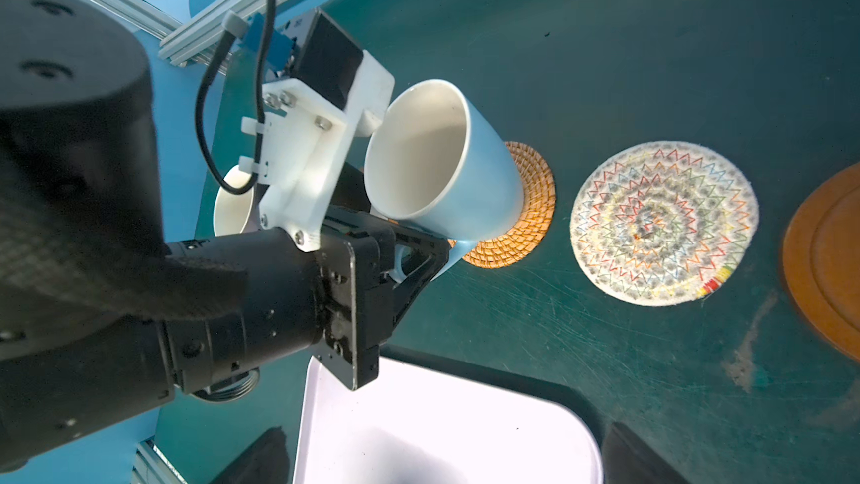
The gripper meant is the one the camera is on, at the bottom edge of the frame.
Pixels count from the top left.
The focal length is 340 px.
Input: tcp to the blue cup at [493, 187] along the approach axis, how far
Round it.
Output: Roughly 13 centimetres.
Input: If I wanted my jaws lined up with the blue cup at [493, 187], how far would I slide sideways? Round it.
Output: Right 4 centimetres.
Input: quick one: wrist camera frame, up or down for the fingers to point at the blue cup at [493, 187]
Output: Up.
